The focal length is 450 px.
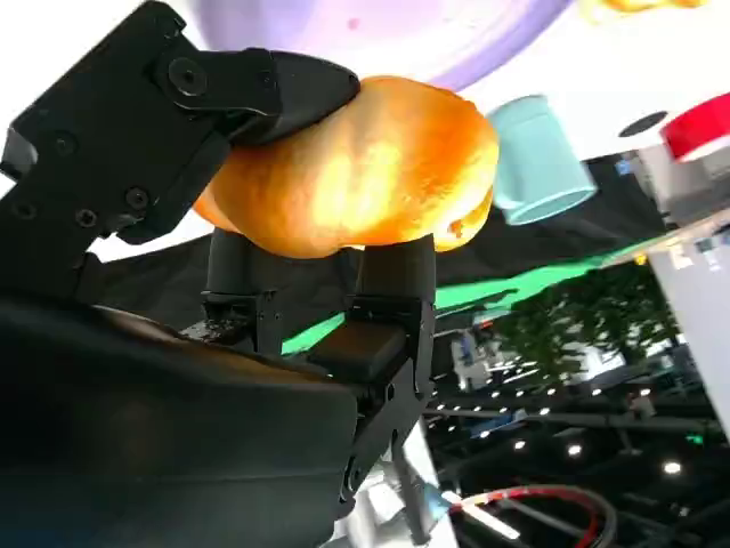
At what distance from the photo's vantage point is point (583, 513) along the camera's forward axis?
4.455 m

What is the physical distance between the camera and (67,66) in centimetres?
21.6

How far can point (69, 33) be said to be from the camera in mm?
198

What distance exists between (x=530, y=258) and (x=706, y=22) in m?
0.559

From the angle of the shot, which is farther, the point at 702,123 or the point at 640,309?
the point at 640,309

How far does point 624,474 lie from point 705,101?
5.059m

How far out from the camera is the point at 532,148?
37.8cm

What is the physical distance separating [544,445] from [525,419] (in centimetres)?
35.4

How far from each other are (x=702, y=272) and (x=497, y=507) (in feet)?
13.425

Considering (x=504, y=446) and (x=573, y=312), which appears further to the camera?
(x=504, y=446)

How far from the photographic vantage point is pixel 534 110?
0.385 metres

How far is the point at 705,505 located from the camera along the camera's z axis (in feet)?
11.983

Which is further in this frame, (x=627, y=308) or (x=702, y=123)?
(x=627, y=308)

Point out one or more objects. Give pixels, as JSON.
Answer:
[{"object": "roll", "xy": [355, 171]}]

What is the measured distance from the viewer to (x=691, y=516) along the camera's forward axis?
143.05 inches

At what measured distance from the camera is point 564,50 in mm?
334

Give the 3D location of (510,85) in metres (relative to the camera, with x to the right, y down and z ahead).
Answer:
(0.118, -0.157, 0.361)

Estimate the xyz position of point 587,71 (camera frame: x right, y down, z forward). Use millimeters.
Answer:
(189, -176, 376)
